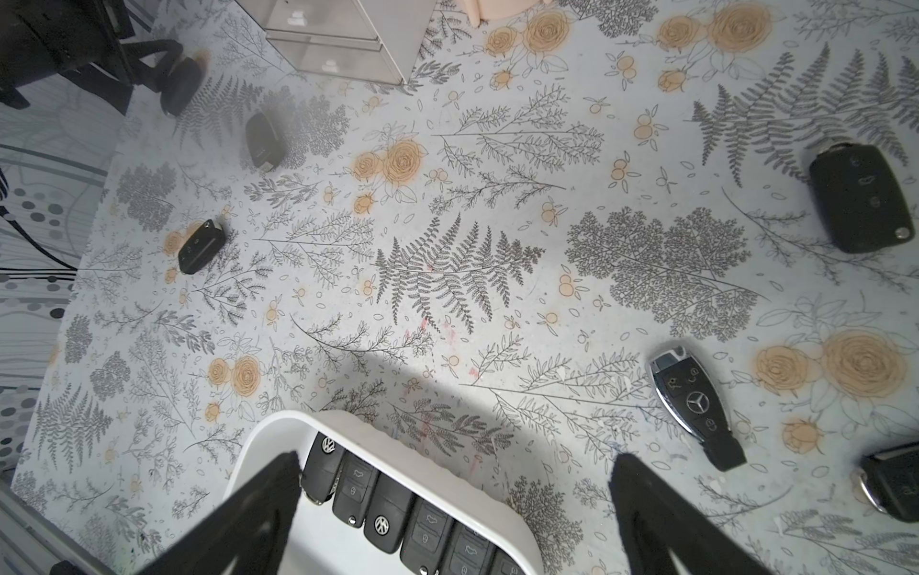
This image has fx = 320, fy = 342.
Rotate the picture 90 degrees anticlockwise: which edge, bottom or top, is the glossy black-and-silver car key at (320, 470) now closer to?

bottom

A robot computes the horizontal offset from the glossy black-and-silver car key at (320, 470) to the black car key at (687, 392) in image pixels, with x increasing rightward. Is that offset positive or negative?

positive

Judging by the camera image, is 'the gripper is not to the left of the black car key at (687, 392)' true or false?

false

